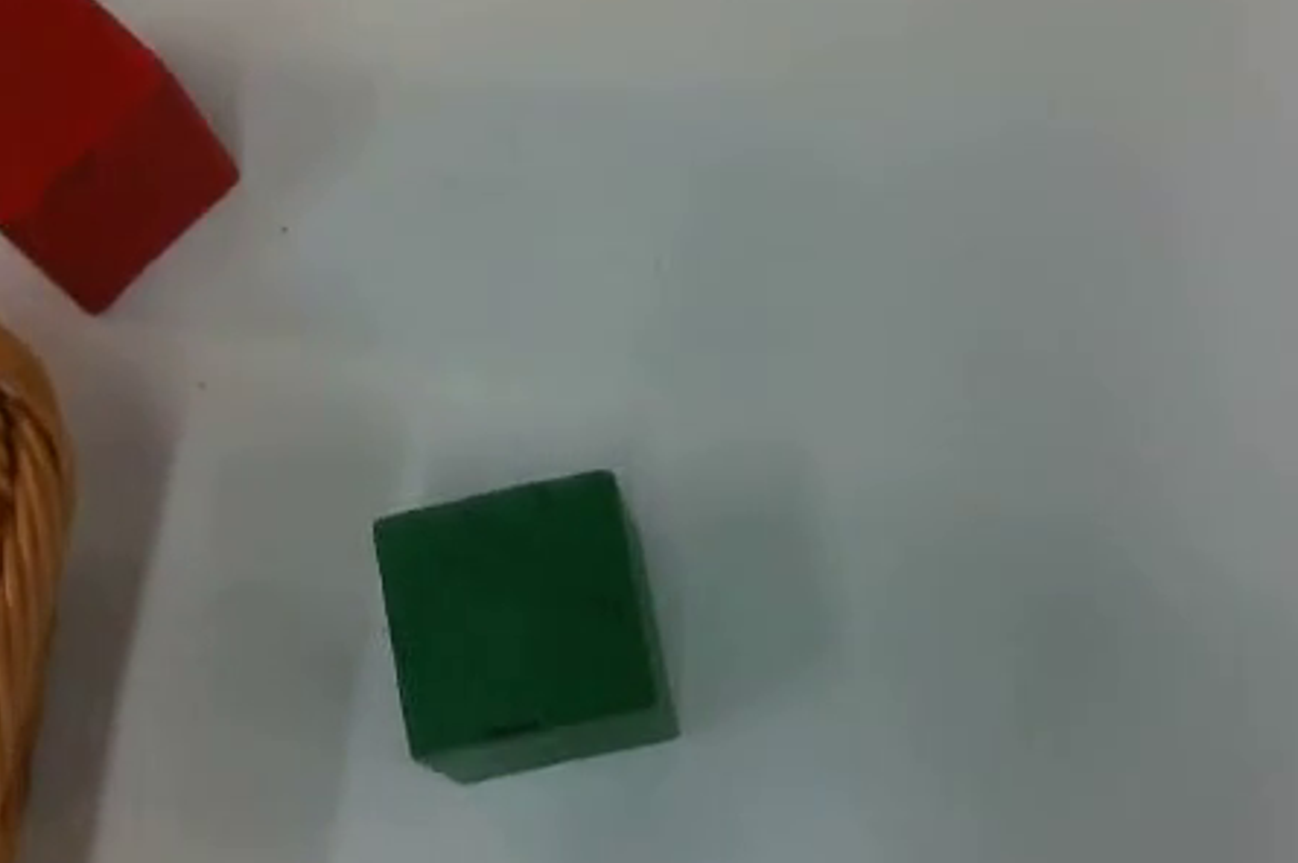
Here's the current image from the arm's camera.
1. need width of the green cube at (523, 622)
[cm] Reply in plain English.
The green cube at (523, 622): about 5.1 cm.
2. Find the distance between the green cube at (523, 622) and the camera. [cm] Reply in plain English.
34.3 cm from the camera.
